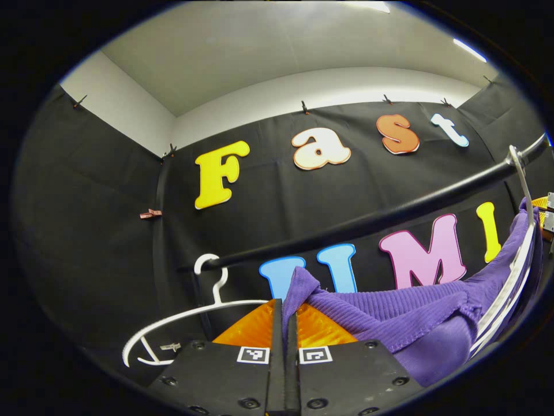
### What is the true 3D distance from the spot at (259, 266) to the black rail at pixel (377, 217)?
19 in

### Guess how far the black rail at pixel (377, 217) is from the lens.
5 in

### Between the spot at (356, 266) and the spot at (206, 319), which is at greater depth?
the spot at (356, 266)

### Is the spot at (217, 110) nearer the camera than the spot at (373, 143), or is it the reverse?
the spot at (373, 143)

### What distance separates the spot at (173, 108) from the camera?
62 in

